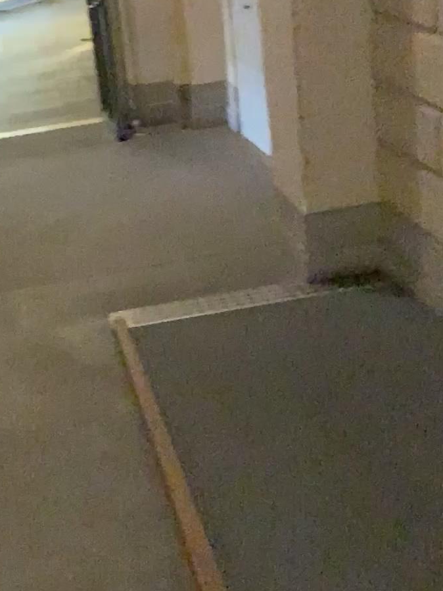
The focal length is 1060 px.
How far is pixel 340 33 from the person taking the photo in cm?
458

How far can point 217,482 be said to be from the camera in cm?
318

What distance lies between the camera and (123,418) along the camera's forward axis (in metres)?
3.97

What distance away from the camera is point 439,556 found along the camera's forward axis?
270 centimetres

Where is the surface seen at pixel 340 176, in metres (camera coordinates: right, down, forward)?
(0.54, -0.54, 4.89)

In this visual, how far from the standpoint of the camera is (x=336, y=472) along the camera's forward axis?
3.18m

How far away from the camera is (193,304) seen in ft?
15.7

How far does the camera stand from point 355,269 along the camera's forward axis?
499cm

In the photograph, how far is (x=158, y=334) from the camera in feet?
14.6

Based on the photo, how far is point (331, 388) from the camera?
379 centimetres
